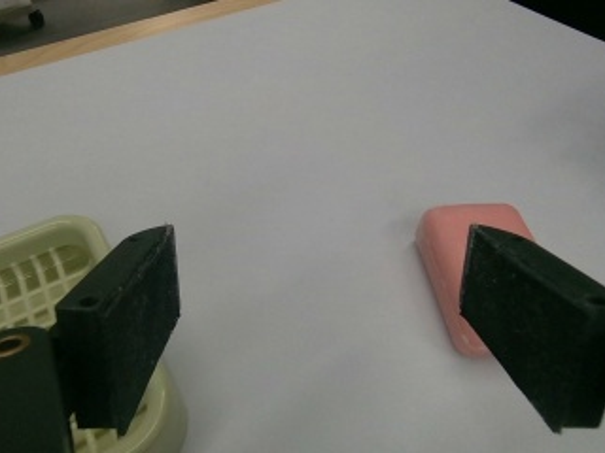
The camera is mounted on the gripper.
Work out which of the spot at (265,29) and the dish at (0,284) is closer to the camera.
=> That's the dish at (0,284).
